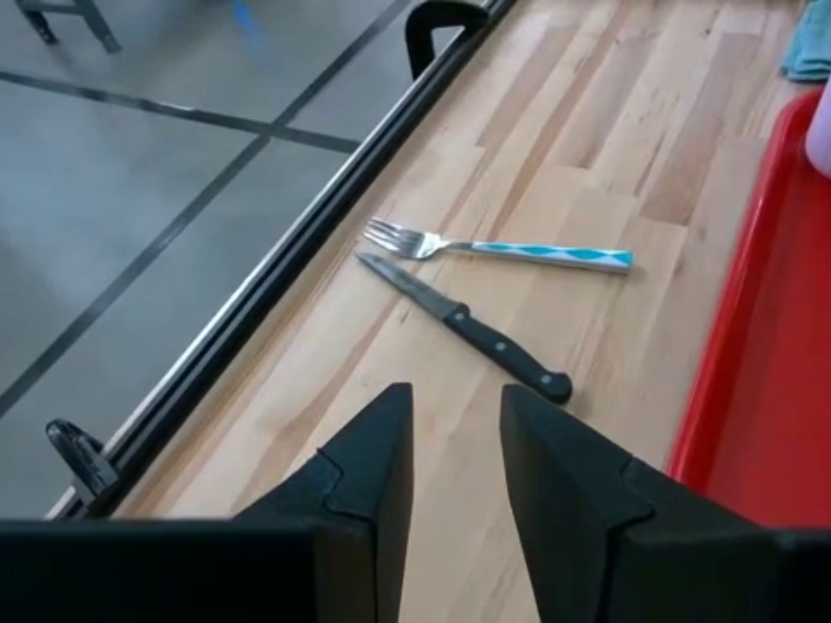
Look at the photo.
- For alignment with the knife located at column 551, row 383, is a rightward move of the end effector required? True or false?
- True.
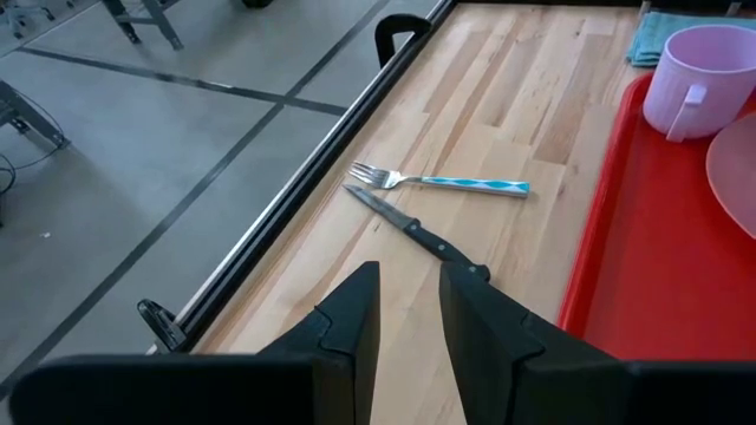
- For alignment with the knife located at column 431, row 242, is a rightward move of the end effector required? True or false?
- True.
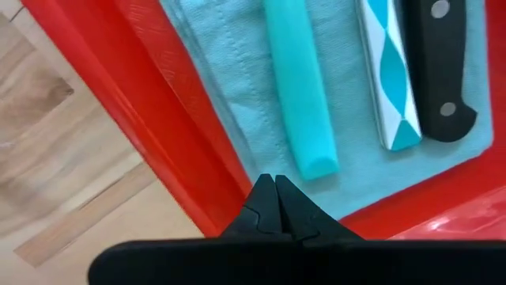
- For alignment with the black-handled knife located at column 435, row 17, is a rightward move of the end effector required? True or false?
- True.
